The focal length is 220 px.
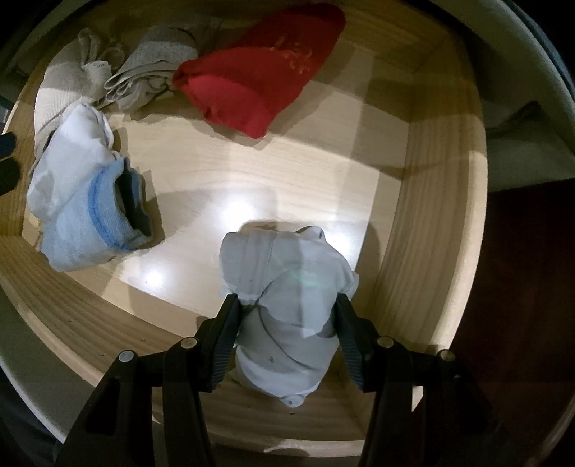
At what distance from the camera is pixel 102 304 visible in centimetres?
13.9

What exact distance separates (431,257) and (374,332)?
0.05 metres

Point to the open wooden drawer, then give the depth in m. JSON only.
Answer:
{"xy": [413, 251], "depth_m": 0.115}

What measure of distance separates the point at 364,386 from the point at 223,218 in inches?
4.90

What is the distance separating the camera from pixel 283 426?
10.0 centimetres

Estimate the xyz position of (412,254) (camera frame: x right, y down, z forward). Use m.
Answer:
(0.077, 0.006, 0.116)

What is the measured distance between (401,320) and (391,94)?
17.6 cm

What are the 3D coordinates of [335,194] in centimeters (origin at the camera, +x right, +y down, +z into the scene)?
(3.5, -3.3, 14.5)

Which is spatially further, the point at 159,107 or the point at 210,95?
the point at 159,107

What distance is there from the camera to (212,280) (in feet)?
0.47

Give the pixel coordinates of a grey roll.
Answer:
(154, 68)

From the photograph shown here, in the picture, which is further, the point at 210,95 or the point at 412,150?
the point at 412,150

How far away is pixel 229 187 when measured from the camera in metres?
0.14

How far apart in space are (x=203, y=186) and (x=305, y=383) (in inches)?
5.41

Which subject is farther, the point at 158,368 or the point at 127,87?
the point at 127,87

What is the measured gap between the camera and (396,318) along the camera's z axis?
0.373ft

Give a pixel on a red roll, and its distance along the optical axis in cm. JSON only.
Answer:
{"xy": [251, 79], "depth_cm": 9.5}

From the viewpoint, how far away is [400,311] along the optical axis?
0.11m

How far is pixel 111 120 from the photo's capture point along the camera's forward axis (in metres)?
0.13

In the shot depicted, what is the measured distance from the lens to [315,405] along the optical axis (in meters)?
0.12
